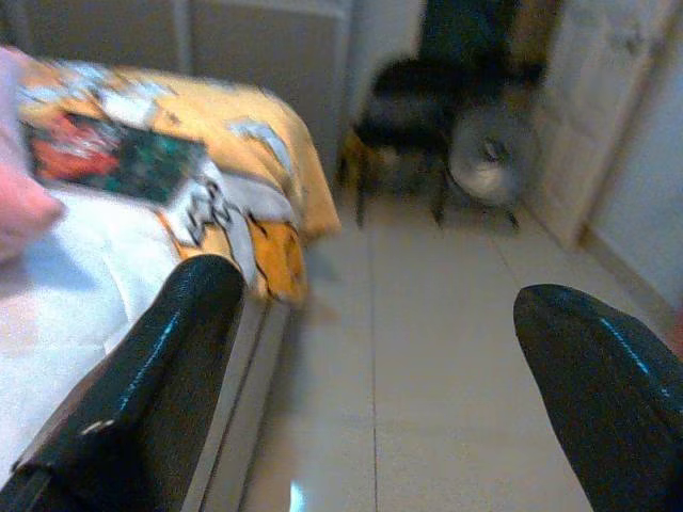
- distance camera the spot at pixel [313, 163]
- 112.5 cm
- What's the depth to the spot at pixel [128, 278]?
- 38.1 cm
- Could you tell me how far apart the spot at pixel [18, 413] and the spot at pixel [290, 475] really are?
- 69.5 cm
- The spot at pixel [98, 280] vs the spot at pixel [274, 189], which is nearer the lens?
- The spot at pixel [98, 280]
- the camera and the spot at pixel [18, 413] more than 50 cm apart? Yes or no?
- No
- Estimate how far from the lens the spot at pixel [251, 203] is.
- 62.6 cm
